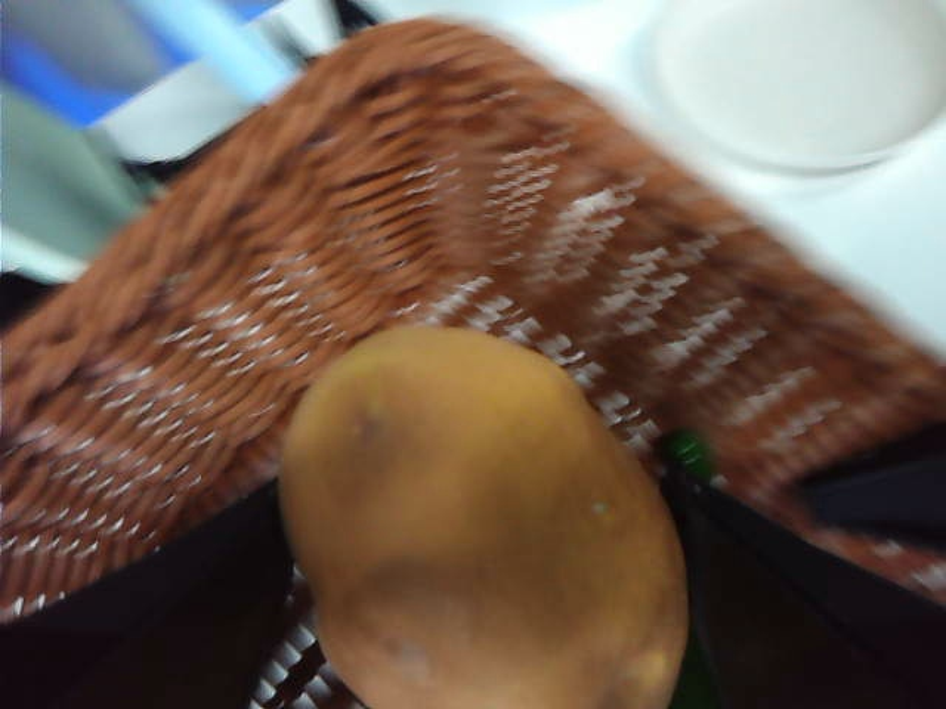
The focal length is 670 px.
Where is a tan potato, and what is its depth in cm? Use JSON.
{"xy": [488, 550], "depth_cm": 9.5}
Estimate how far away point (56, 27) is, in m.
0.517
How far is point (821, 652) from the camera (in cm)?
8.2
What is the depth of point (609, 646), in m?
0.096
